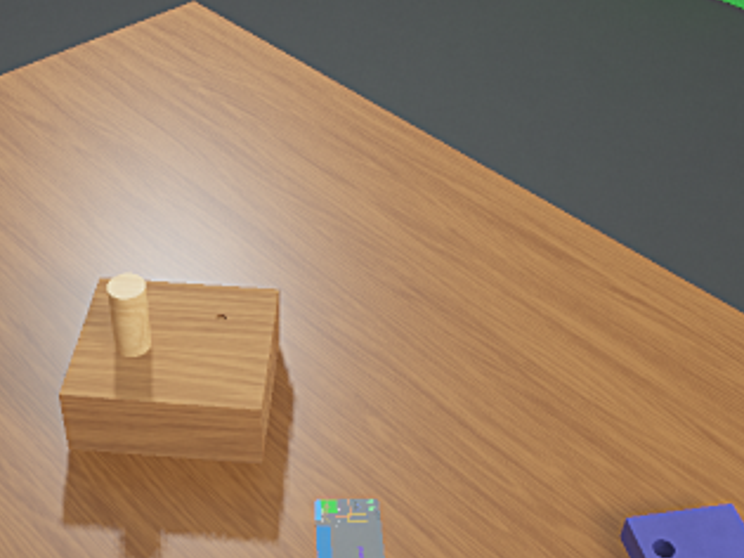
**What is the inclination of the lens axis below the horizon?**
41°.

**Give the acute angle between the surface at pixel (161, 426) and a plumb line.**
0°.

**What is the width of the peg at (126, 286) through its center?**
3 centimetres.

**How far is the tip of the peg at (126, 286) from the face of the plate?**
7 centimetres.

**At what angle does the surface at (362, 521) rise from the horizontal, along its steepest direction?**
0°.

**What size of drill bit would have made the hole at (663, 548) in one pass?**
2 centimetres.

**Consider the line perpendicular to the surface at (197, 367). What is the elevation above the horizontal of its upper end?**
90°.

